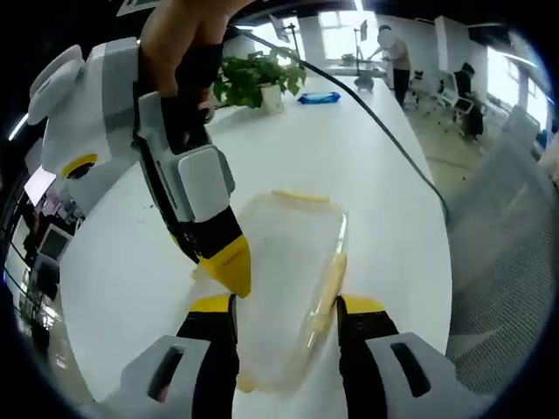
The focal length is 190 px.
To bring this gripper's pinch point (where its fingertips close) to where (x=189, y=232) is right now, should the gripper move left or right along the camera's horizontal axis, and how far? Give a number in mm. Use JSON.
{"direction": "left", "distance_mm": 48}

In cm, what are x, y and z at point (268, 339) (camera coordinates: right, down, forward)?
(-1.7, 13.4, 15.8)

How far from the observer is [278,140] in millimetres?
463

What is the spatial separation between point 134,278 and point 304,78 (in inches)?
35.12

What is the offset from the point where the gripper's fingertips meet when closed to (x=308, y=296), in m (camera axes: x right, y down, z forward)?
(0.028, 0.044, 0.061)

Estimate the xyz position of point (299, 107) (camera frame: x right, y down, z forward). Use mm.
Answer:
(57, -408, 664)

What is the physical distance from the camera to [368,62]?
2.595 metres

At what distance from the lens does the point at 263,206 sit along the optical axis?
296mm

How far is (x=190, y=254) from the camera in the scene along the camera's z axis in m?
0.147

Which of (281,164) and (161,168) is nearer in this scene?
(161,168)

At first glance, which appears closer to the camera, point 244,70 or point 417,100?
point 244,70

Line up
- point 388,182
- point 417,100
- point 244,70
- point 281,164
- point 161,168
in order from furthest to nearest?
point 417,100
point 244,70
point 281,164
point 388,182
point 161,168

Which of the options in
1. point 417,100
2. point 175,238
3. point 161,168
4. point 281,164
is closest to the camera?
point 161,168

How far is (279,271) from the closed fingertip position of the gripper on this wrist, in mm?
92

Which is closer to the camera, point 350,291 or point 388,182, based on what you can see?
point 350,291

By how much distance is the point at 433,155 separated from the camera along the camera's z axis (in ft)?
5.036

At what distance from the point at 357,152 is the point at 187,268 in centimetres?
38.5

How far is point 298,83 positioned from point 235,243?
0.803m

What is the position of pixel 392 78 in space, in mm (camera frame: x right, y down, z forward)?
(2070, -2512, 2447)

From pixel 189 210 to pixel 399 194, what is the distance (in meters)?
0.294

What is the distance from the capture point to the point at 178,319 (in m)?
0.180

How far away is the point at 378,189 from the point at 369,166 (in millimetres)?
69

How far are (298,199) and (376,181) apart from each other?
14.1cm

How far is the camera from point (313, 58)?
3.165m

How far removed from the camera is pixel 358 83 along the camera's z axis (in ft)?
2.696

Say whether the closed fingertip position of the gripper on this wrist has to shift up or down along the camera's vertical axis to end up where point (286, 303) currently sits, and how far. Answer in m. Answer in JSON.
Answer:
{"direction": "down", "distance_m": 0.051}

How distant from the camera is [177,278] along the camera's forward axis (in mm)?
225
